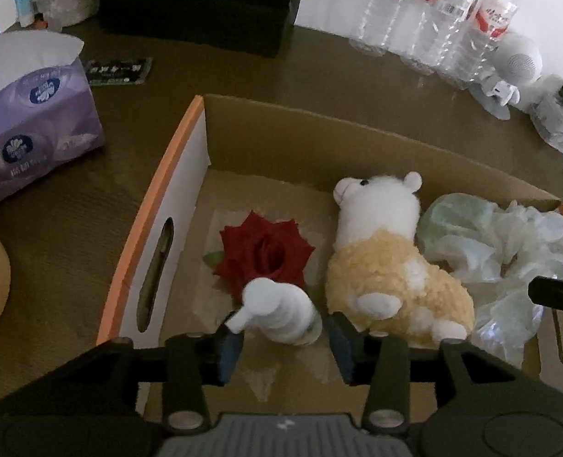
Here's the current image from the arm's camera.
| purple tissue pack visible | yes |
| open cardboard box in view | yes |
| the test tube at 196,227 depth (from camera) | not in view |
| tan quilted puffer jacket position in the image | not in the image |
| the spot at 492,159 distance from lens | 36.5 centimetres |
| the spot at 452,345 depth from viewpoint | 8.9 centimetres |
